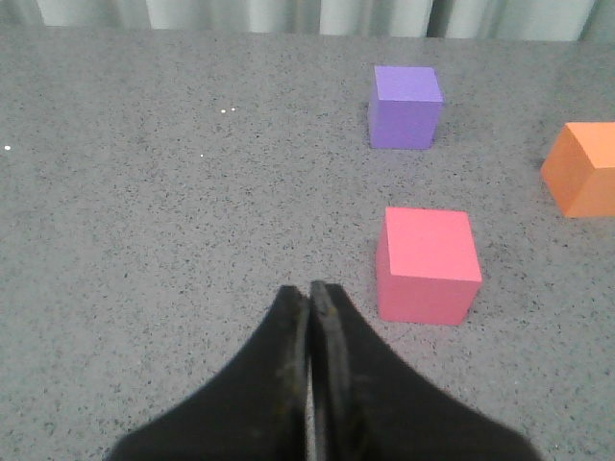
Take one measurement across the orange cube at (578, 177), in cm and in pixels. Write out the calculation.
True size ~ 8.2 cm
Opposite edges: (578, 123), (578, 216)
Size in pixels = 216 - 123 = 93 px
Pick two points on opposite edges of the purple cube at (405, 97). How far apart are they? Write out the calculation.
True size ~ 8.1 cm
Opposite edges: (405, 67), (405, 148)
Size in pixels = 148 - 67 = 81 px
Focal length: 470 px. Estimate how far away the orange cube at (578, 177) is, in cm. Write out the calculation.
Depth = focal length * true size / size in pixels = 470 * 8.2 / 93 = 41.4 cm
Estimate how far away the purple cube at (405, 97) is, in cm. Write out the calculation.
Depth = focal length * true size / size in pixels = 470 * 8.1 / 81 = 47.0 cm
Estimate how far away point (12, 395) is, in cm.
31.1
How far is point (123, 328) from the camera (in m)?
0.344
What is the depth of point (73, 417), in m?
0.302
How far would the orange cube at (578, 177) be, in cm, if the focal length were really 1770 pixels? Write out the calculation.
Depth = focal length * true size / size in pixels = 1770 * 8.2 / 93 = 156.1 cm
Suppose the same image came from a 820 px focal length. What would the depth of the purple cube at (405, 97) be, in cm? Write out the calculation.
Depth = focal length * true size / size in pixels = 820 * 8.1 / 81 = 82.0 cm
